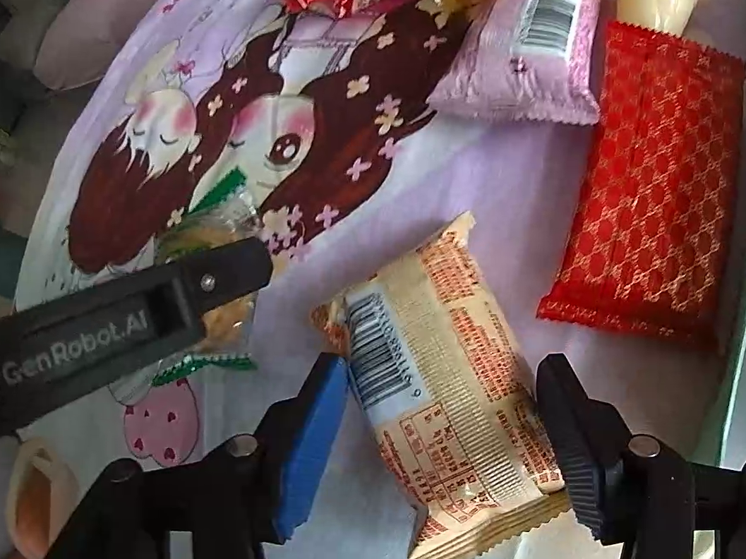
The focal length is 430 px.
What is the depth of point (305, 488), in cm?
7.7
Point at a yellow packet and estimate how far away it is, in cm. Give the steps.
Location: (428, 341)
Edges: (371, 425), (522, 365)
Apparent size = √((522 − 371)² + (425 − 365)²) = 162 px
Actual size ≈ 4.5 cm
Depth = focal length × actual size ÷ apparent size = 430 × 4.5 ÷ 162 = 11.9 cm
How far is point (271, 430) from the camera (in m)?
0.084
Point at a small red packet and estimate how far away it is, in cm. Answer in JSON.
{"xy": [647, 245], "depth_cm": 12.1}
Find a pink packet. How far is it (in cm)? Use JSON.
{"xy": [521, 64], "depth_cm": 13.9}
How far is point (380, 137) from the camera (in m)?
0.184
